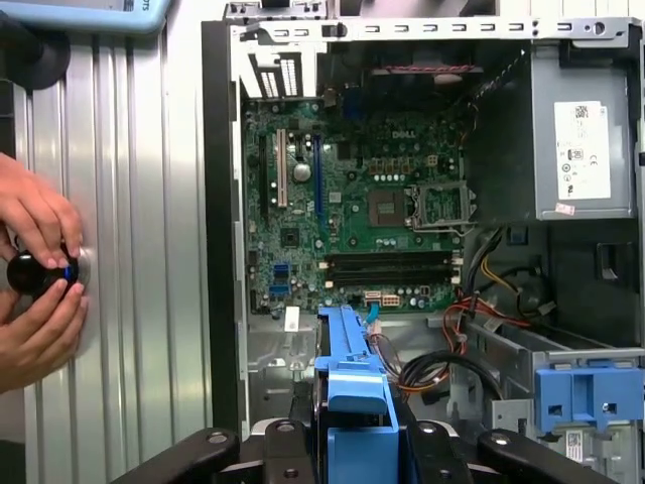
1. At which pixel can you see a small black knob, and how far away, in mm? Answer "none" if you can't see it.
(35, 275), 417 mm
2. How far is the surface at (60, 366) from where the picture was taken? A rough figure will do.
Roughly 466 mm.
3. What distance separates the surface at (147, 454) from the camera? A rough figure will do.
Roughly 468 mm.
